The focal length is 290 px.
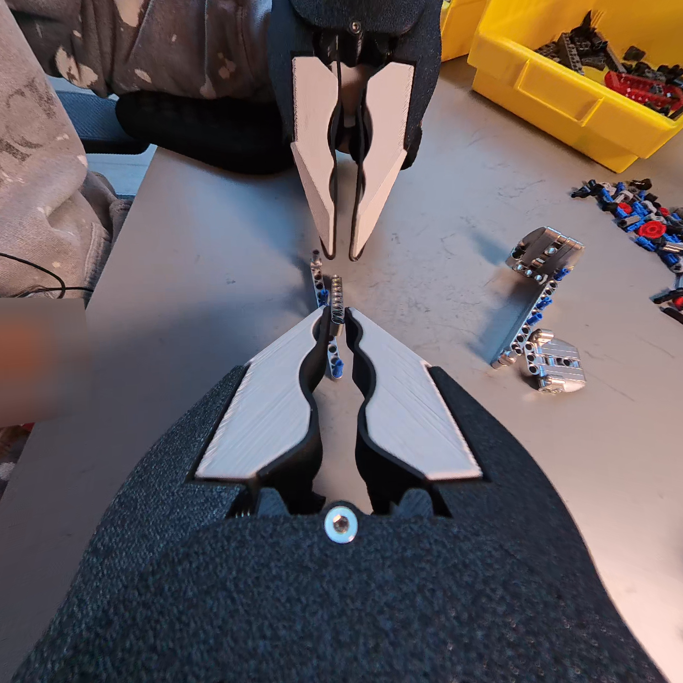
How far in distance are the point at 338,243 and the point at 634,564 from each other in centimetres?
26.1

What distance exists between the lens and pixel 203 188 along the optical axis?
24.3 centimetres

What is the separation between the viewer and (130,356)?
179 millimetres

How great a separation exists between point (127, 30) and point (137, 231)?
164 mm

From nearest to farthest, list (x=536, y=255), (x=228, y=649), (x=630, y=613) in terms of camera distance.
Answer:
(x=228, y=649)
(x=630, y=613)
(x=536, y=255)

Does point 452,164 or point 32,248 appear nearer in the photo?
point 32,248

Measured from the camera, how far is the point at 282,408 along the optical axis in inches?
3.17

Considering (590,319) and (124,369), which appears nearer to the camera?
(124,369)

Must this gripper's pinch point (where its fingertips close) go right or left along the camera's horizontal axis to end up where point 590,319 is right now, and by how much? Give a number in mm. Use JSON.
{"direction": "right", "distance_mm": 185}

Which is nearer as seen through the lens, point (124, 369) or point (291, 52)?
point (291, 52)

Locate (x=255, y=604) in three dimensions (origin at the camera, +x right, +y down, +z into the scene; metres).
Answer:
(-0.013, 0.039, 0.043)

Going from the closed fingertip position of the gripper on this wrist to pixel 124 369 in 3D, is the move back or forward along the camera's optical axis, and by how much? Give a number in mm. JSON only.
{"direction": "forward", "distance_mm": 22}

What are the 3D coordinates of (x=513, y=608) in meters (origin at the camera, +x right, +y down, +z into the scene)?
(0.026, 0.040, 0.042)

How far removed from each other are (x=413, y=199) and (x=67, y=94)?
0.42 meters

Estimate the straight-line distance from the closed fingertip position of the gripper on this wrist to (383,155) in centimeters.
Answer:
9.3

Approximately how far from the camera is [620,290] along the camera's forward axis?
0.740 feet

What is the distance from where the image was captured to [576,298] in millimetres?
220

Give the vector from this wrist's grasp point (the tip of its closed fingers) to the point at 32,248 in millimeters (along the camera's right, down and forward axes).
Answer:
(-177, -39, 12)

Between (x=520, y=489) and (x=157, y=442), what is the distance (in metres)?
0.17

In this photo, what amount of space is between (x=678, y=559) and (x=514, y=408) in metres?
0.10

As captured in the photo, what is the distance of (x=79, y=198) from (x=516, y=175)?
374mm

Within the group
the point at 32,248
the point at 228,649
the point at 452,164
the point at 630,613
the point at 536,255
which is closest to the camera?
the point at 228,649

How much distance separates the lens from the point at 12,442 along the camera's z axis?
168mm

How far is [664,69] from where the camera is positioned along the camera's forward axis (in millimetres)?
361

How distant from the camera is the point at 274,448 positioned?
70mm

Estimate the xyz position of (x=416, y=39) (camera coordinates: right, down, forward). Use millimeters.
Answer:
(39, -158, 150)

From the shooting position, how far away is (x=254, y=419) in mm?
77
